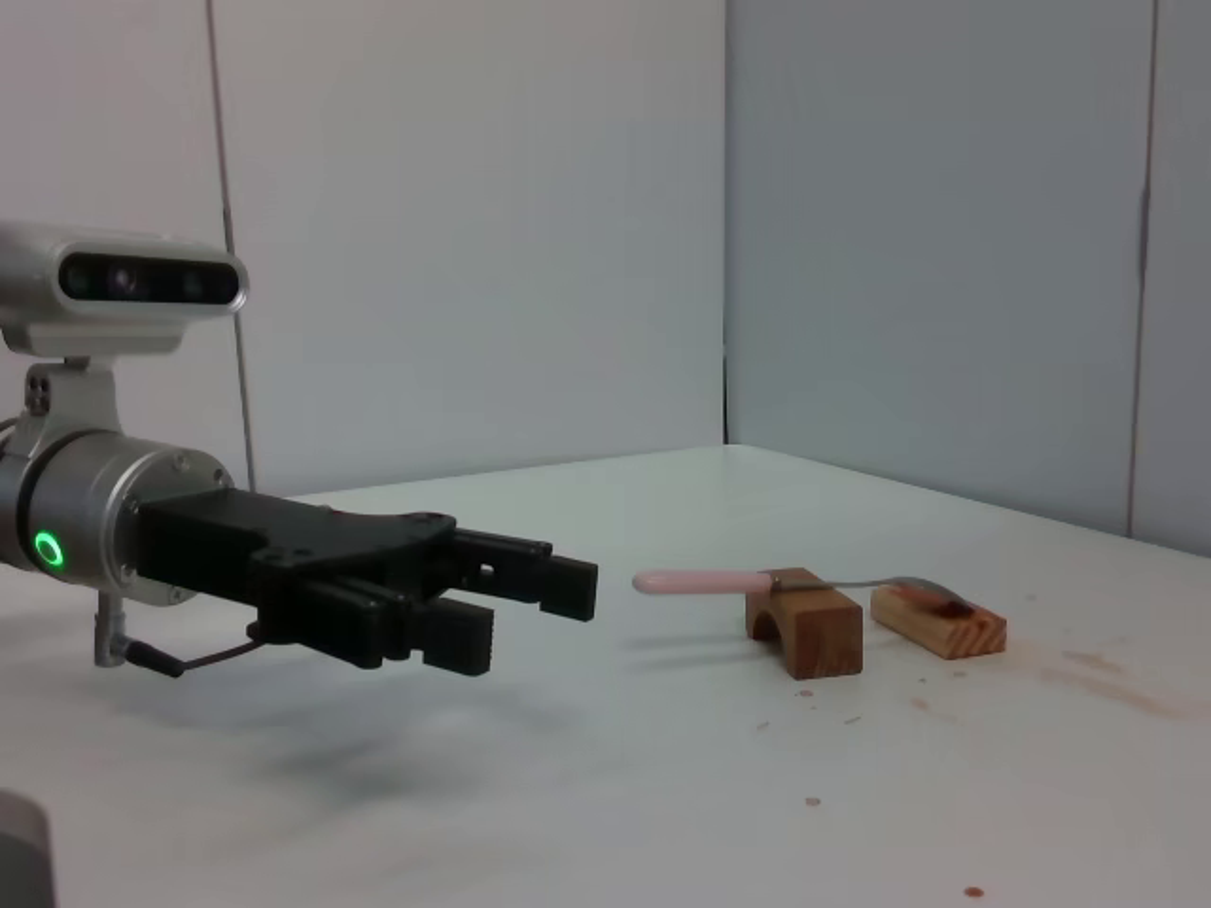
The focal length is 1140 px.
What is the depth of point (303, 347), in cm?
84.3
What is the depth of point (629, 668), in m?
0.484
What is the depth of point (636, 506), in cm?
79.2
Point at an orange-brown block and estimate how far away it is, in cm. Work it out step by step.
Position in the image: (818, 625)
Edge pixels: (804, 593), (804, 678)
Apparent size = 678 - 593 = 85 px
True size ~ 3.4 cm
Distance = focal length * true size / apparent size = 1140 * 3.4 / 85 = 45.6 cm
